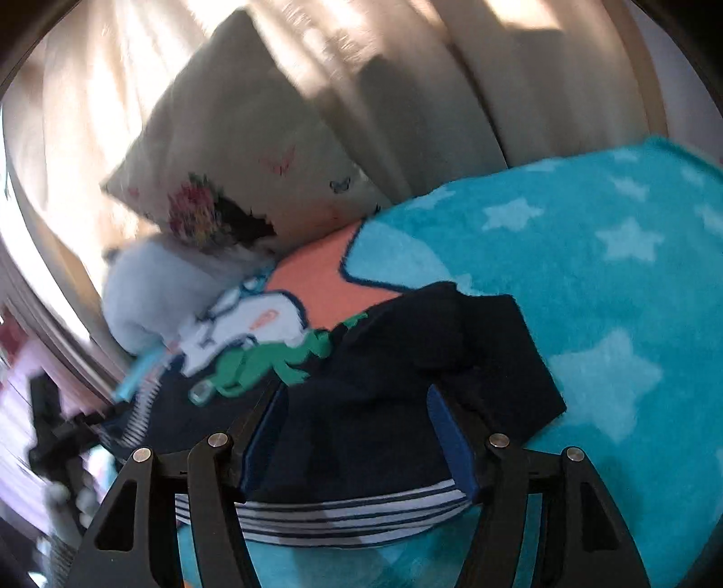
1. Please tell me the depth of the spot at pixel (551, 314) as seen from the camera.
The camera is 12 centimeters from the spot at pixel (551, 314).
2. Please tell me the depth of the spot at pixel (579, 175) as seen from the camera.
The camera is 19 centimeters from the spot at pixel (579, 175).
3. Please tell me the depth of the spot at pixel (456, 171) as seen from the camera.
The camera is 31 centimeters from the spot at pixel (456, 171).
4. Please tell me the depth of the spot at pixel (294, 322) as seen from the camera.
The camera is 25 centimeters from the spot at pixel (294, 322).
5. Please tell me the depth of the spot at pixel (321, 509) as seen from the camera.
The camera is 10 centimeters from the spot at pixel (321, 509).
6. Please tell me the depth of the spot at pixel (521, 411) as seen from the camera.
The camera is 9 centimeters from the spot at pixel (521, 411).
